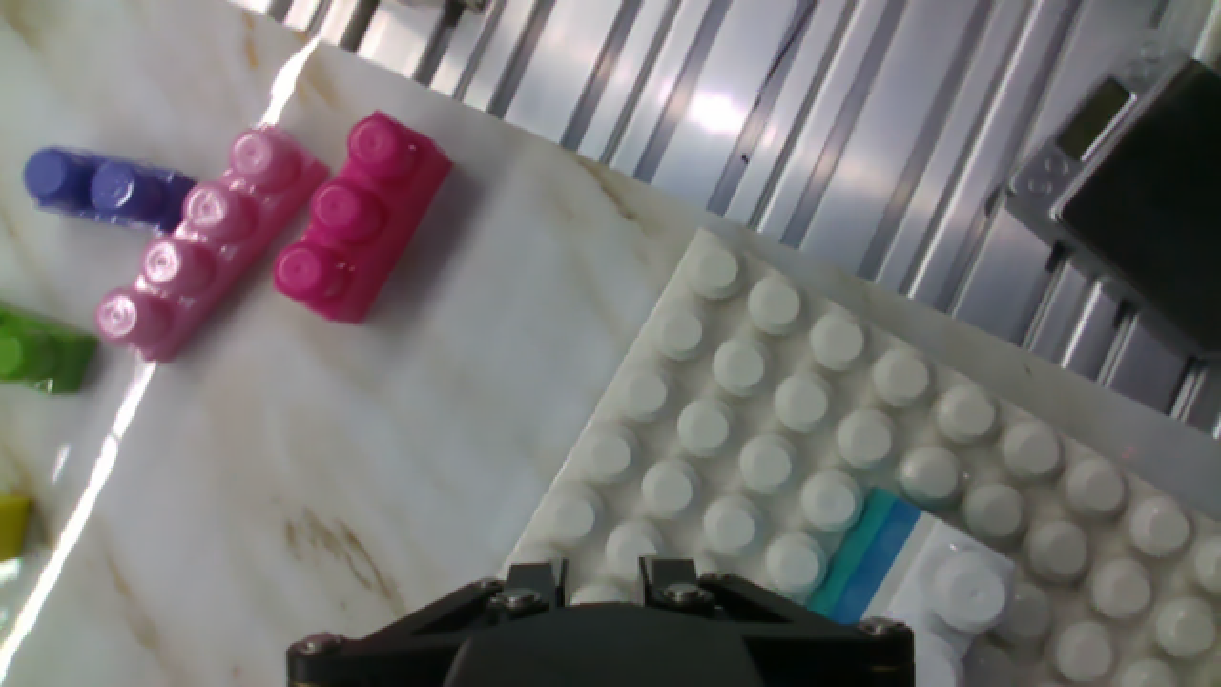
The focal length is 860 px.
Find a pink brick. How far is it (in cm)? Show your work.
Location: (239, 208)
Edges: (125, 342), (295, 141)
Span in pixels = sqrt((295 - 125)**2 + (342 - 141)**2) = 263 px
Physical span ~ 11.8 cm
Depth = focal length * physical span / span in pixels = 860 * 11.8 / 263 = 38.6 cm
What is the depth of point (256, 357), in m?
0.424
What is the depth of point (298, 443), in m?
0.422
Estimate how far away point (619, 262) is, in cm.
42.1
